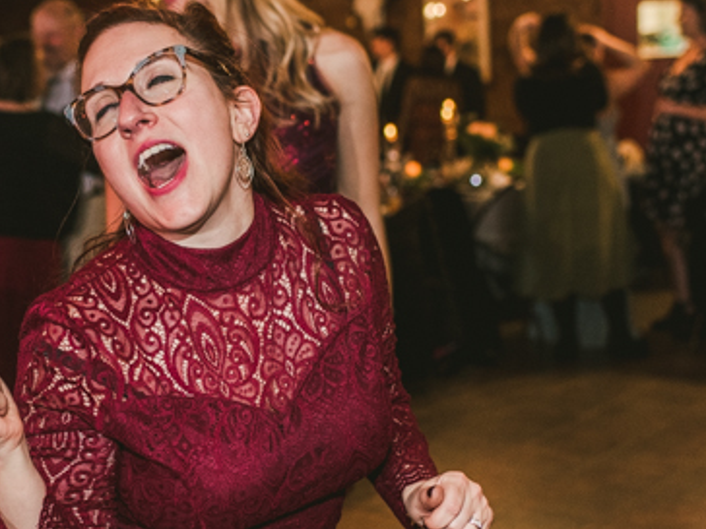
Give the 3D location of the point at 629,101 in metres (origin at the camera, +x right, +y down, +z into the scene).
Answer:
(2.44, -1.45, 12.09)

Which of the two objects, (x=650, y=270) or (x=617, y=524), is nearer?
(x=617, y=524)

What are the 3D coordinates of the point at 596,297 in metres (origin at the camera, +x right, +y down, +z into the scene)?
(1.16, 0.16, 6.52)

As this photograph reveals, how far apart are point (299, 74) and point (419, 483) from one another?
3.60 feet

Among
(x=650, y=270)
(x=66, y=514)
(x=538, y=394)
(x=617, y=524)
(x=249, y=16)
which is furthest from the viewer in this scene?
(x=650, y=270)

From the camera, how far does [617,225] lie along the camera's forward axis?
6480mm

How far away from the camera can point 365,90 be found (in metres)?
2.58

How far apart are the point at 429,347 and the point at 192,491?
4.59 m

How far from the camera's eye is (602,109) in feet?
21.4

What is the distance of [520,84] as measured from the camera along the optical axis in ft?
21.4

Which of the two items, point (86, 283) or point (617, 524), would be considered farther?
point (617, 524)

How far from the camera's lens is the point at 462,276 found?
6.49 meters

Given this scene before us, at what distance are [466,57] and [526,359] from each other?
386 centimetres

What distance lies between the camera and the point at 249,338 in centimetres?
141

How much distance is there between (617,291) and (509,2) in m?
6.41

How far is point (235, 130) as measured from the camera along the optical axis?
151 cm

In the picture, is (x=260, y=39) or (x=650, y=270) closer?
(x=260, y=39)

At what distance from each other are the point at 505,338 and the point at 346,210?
5.85 meters

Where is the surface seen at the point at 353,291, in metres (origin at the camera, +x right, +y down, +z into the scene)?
(0.00, 0.03, 1.54)

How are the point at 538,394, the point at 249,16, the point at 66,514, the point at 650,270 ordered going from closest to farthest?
the point at 66,514
the point at 249,16
the point at 538,394
the point at 650,270

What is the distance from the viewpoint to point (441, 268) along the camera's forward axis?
19.9ft

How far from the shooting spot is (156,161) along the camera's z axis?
1405 millimetres

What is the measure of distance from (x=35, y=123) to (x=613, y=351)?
3.68 metres
